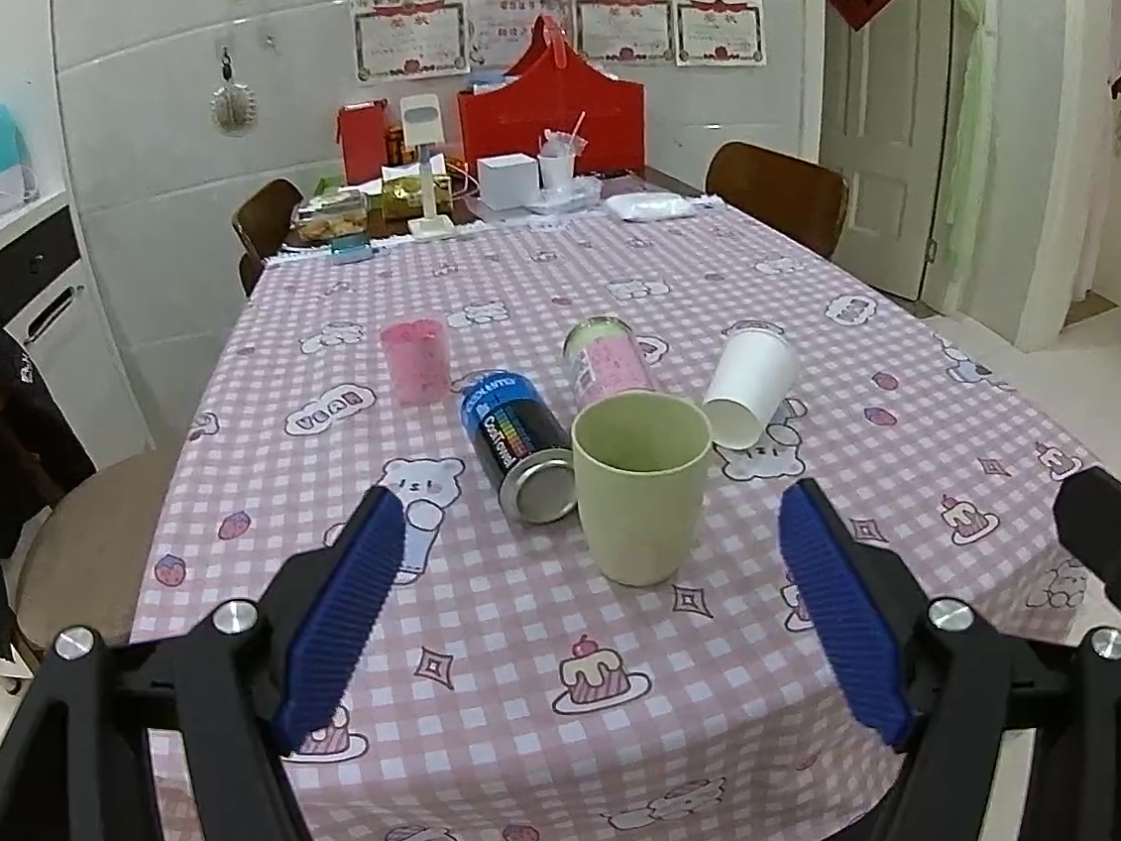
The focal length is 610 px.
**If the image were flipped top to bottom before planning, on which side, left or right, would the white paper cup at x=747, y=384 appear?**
Right

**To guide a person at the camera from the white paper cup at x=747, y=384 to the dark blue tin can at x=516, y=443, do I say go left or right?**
Left

